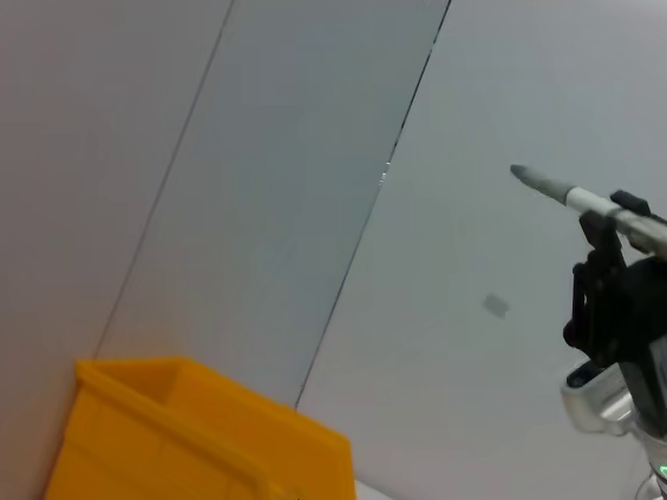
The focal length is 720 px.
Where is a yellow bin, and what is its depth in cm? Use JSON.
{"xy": [161, 429], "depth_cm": 52.1}
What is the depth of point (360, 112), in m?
0.837
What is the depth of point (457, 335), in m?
0.894
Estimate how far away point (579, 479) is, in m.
0.833
